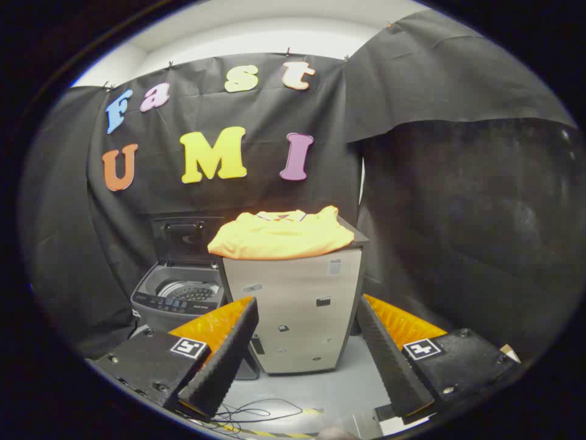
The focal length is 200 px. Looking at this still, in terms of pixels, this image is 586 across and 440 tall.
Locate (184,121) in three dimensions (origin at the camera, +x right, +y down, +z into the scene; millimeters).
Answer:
(-618, -619, 826)

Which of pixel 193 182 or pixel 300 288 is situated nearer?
pixel 300 288

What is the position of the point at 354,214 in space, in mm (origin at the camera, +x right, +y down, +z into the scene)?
(344, -38, 1073)

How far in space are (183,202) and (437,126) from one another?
1223mm

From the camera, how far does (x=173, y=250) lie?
2.345 feet

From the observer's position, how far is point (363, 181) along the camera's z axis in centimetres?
99.7

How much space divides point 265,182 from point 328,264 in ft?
2.30

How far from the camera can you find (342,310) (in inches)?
20.86

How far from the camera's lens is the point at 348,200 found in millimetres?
1056

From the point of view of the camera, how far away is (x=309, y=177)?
104.9cm

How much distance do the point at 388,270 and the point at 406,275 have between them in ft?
0.44

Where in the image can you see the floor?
(319, 385)

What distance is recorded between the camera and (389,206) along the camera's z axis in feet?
2.62

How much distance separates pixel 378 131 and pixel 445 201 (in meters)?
0.43

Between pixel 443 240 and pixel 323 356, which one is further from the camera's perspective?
pixel 323 356

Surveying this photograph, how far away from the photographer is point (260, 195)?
1.04 m

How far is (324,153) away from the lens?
1.00 m

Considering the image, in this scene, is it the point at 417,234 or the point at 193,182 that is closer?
the point at 417,234
